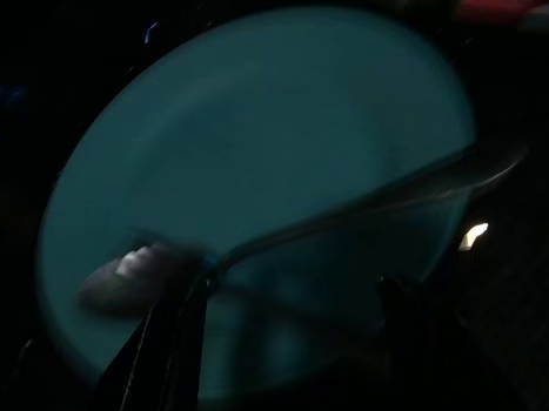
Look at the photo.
The distance between the lens and the spot at (x=316, y=80) is 248 mm.
The distance between the lens and the spot at (x=278, y=219) is 213 mm.
The distance between the lens and the spot at (x=537, y=15) is 242 mm.
The distance between the lens and the spot at (x=399, y=191) is 194 mm.
The distance between the lens and the spot at (x=228, y=233) is 221 mm.
The distance between the lens and the spot at (x=226, y=114) is 268 mm.
